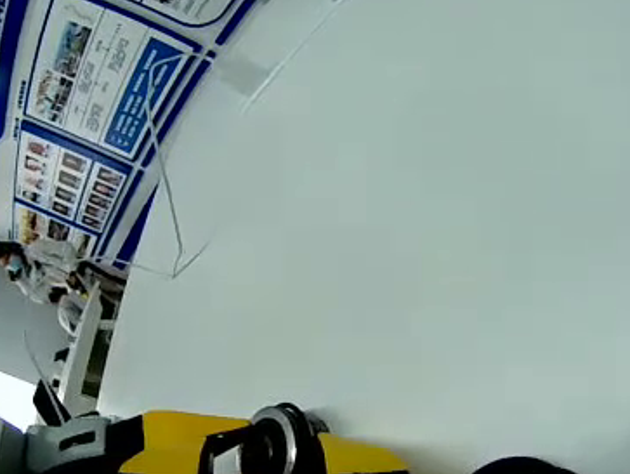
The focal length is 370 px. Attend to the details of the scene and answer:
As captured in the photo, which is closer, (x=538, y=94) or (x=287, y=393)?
(x=538, y=94)

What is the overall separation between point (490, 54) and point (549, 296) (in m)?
0.12

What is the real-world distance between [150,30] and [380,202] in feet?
7.71

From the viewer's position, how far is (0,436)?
10.8 centimetres

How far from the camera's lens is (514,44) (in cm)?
13.2

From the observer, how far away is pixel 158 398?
295mm

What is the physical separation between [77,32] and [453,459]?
265.4 cm

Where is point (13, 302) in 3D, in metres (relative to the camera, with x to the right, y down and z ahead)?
(-3.453, 0.705, 3.132)

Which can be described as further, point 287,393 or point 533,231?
point 287,393

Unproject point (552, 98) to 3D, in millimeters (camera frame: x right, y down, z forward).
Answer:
(90, -52, 109)

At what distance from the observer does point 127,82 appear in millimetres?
2120

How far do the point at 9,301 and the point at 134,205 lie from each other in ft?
6.96

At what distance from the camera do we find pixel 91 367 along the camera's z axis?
1.77m

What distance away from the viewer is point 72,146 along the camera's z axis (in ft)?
8.00

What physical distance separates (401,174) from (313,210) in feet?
0.22

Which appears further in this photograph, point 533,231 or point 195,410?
point 195,410

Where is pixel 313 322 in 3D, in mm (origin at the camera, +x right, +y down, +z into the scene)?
(0, 40, 171)

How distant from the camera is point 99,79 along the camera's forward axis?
2050mm

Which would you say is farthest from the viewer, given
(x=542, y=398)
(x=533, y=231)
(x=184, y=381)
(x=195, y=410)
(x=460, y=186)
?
(x=184, y=381)

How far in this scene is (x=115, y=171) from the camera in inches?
106.69

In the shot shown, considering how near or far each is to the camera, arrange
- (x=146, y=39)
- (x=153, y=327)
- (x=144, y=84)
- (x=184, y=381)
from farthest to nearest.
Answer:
(x=144, y=84)
(x=146, y=39)
(x=153, y=327)
(x=184, y=381)

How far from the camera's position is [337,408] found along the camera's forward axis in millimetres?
133

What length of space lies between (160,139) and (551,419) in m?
2.86
